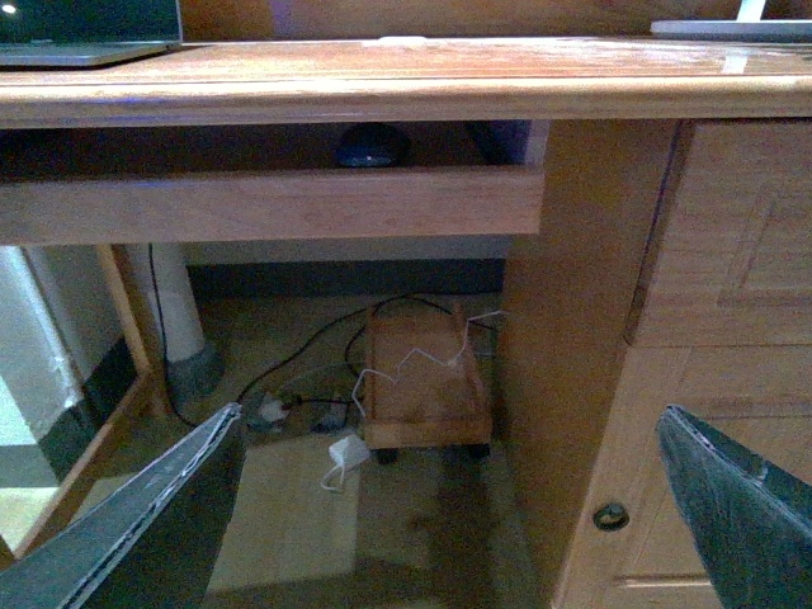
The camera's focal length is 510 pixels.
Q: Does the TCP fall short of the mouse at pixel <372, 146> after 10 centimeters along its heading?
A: Yes.
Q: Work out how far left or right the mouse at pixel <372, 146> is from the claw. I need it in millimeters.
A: 34 millimeters to the left, more or less.
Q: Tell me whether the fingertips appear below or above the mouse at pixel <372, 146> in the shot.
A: In the shot, the fingertips are below the mouse at pixel <372, 146>.
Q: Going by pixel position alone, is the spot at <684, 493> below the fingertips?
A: Yes.
